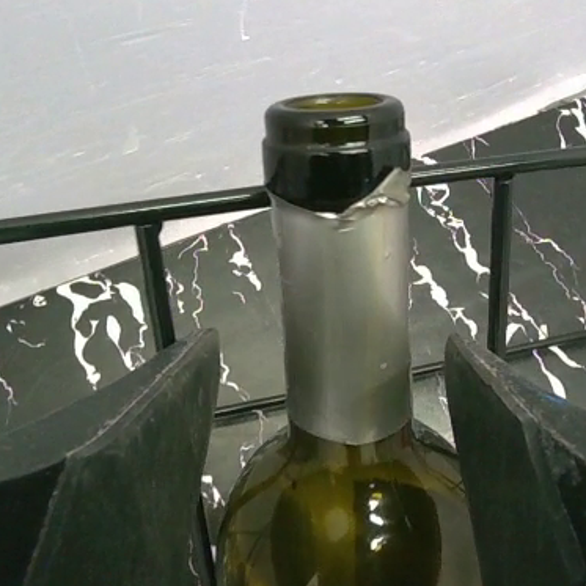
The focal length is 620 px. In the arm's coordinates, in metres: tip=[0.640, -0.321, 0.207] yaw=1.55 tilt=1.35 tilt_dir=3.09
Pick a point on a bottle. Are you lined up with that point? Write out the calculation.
Bottle: pixel (347, 549)
Where the gripper would land if lowered vertically: (331, 347)
Error right in the picture ≈ 0.003 m
Error up in the picture ≈ -0.045 m
Picture right, in the arm's axes = (cos(yaw), sin(yaw)) = (cos(1.55), sin(1.55)) = (0.021, 1.000)
Picture up, in the arm's axes = (-sin(yaw), cos(yaw)) = (-1.000, 0.021)
Move = error right × picture right + error up × picture up = 0.003 × (0.021, 1.000) + (-0.045) × (-1.000, 0.021) = (0.045, 0.002) m
Target = tip + move = (0.640, -0.321) + (0.045, 0.002) = (0.685, -0.319) m
Distance to move = √(0.045² + 0.002²) = 0.045 m
Lined up (within 0.02 m)? 0.045 ≥ 0.02, so no
